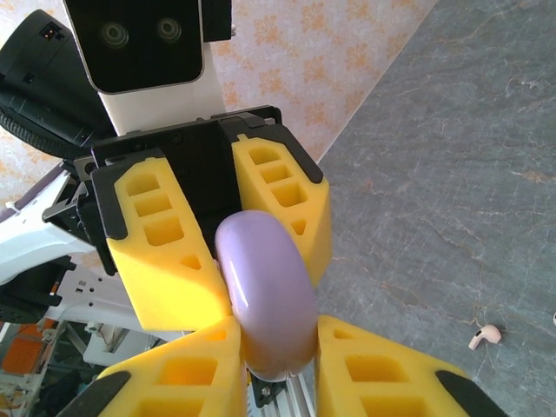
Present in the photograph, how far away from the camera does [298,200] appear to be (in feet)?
0.395

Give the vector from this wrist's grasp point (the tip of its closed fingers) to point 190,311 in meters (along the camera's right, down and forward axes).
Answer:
(-0.026, -0.006, 0.001)

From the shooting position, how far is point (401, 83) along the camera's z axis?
59.9 cm

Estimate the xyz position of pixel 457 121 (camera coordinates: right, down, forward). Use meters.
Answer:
(0.242, -0.116, 0.465)

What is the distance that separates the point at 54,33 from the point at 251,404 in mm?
569

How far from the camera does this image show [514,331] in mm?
309

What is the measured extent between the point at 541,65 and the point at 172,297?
49.4 cm

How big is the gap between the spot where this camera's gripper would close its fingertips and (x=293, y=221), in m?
0.033

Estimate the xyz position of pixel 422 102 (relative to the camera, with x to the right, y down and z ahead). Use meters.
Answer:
(0.224, -0.163, 0.537)

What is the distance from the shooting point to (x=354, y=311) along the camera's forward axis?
47.2 cm

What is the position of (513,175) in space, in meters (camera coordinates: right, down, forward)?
(0.256, -0.034, 0.370)

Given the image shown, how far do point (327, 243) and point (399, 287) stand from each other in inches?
13.92

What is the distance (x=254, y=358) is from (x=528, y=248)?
13.70 inches

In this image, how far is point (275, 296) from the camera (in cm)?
8.0

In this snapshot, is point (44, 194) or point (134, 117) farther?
point (44, 194)

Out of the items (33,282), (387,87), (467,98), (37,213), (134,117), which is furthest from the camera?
(387,87)

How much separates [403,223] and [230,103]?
16.69 inches

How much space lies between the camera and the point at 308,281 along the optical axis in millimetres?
84

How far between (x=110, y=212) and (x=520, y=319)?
357mm

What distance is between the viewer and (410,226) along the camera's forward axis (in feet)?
1.493

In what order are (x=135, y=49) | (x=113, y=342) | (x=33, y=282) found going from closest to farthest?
(x=135, y=49)
(x=33, y=282)
(x=113, y=342)

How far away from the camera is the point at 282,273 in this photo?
83 millimetres

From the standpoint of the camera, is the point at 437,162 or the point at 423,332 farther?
the point at 437,162

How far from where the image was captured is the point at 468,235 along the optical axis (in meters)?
0.384

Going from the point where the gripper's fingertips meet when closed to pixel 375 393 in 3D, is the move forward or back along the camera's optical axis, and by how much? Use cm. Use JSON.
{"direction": "back", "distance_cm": 3.7}

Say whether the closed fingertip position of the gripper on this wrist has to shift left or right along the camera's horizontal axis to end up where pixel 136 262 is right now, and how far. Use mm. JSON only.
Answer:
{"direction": "left", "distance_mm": 40}

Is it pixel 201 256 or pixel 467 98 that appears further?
pixel 467 98
